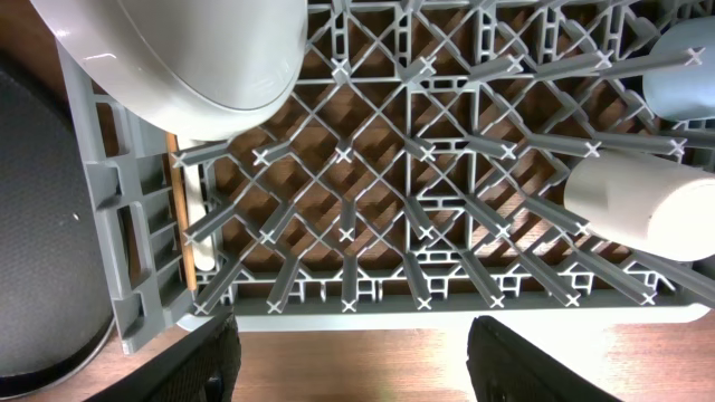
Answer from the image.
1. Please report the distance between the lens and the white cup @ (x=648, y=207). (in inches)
It's about 9.0 inches away.
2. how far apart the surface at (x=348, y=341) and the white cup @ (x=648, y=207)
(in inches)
Roughly 10.9 inches in a straight line.
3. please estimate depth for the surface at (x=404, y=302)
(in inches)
13.5 inches.
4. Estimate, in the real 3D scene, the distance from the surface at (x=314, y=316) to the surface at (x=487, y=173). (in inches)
It's about 8.0 inches.
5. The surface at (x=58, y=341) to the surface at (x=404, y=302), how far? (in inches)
Somewhere around 13.9 inches.
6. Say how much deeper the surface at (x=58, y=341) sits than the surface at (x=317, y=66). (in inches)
The surface at (x=58, y=341) sits 2.7 inches further back.
